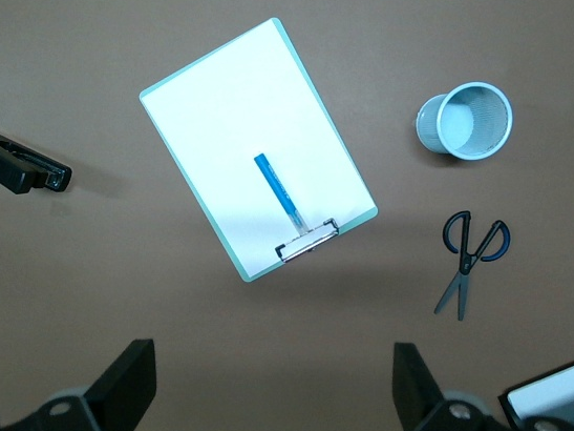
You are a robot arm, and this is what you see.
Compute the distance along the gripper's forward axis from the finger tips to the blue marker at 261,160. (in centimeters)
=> 41.3 cm
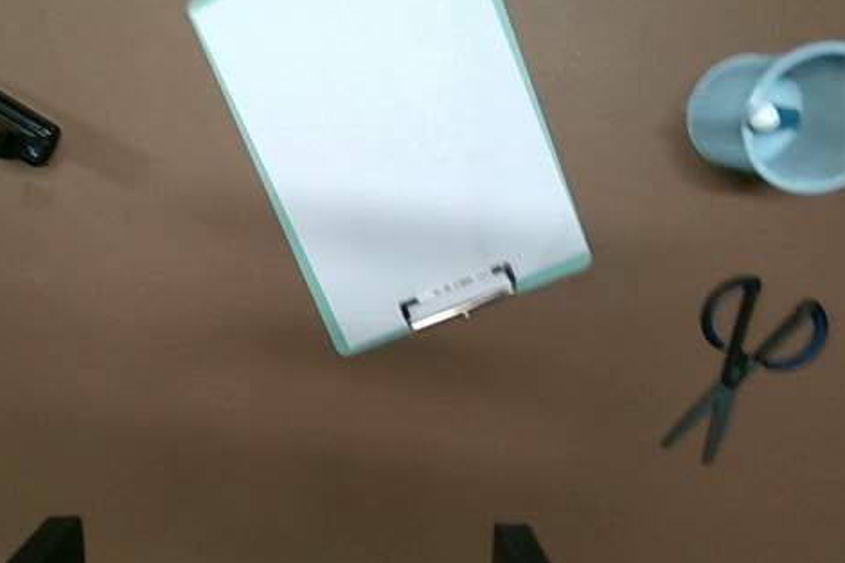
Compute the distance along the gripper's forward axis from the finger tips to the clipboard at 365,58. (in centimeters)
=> 39.2 cm
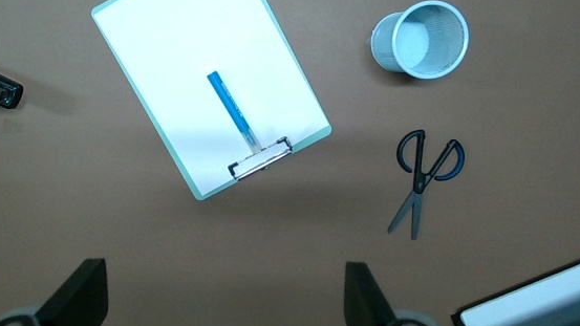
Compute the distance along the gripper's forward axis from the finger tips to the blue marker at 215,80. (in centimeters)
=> 40.9 cm
